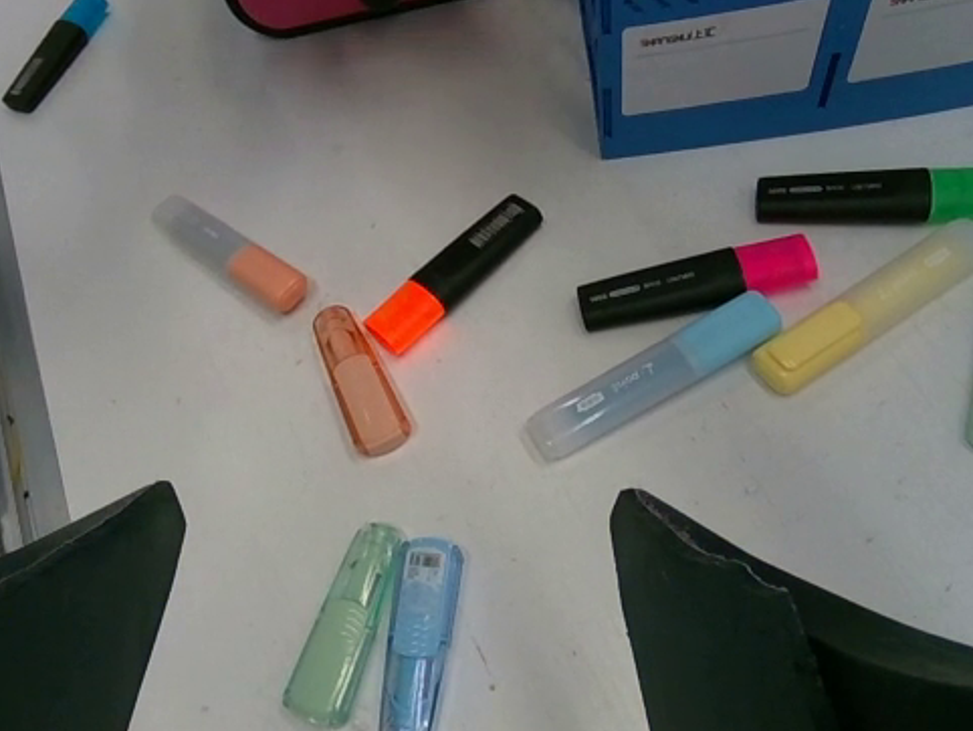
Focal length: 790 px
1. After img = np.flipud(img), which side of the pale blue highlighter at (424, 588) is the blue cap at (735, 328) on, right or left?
right
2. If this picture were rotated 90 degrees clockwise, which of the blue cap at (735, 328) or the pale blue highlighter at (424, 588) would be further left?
the pale blue highlighter
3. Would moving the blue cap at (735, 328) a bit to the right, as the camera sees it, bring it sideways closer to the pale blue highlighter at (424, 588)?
no
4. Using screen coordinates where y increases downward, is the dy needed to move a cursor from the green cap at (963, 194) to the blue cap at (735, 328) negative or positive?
positive
